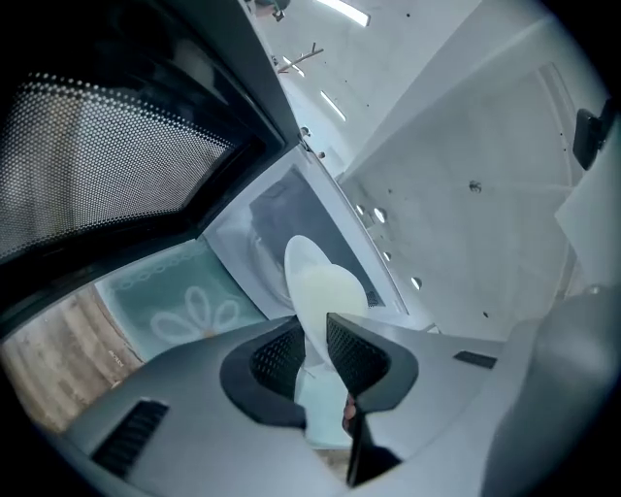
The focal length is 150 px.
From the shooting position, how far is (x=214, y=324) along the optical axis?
186 millimetres

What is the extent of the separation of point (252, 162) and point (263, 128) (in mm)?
57

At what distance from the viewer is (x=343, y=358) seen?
0.286 feet

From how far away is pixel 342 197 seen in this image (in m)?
0.201

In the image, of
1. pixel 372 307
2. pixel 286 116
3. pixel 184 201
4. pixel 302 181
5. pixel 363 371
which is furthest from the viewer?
pixel 372 307

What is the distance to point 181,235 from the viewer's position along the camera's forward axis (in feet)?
0.585

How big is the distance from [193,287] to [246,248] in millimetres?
109

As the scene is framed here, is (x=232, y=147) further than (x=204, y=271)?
No

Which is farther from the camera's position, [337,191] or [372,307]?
[372,307]

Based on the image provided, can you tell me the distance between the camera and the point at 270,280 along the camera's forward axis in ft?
0.851

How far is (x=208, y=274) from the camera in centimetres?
22.4

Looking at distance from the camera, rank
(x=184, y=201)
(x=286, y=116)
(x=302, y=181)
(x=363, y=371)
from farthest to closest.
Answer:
(x=302, y=181) > (x=184, y=201) > (x=286, y=116) > (x=363, y=371)

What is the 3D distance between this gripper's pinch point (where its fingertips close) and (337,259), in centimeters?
12.9

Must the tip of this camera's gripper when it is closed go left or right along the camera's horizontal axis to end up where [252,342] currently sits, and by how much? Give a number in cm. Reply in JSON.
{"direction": "left", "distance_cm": 3.9}

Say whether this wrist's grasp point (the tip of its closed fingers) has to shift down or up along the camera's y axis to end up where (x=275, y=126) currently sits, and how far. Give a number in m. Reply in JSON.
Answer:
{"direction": "up", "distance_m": 0.166}

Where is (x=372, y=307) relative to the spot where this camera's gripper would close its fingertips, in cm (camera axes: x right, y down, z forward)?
(10.3, 6.1, 13.8)

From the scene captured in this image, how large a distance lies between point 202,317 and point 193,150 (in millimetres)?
216

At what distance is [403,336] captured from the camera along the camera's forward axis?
65mm

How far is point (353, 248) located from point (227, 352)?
20.0 centimetres

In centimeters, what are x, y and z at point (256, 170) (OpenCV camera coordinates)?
(-7.4, -10.1, 17.7)

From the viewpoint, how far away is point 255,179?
0.199 m

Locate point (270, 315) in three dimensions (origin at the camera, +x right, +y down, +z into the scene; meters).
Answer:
(-0.084, 0.143, 0.273)

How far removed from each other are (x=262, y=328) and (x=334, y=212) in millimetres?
173

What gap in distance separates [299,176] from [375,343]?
0.212 meters

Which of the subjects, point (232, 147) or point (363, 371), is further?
point (232, 147)

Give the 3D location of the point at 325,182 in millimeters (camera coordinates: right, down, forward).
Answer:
(19, -90, 197)

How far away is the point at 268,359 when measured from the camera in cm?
6.8
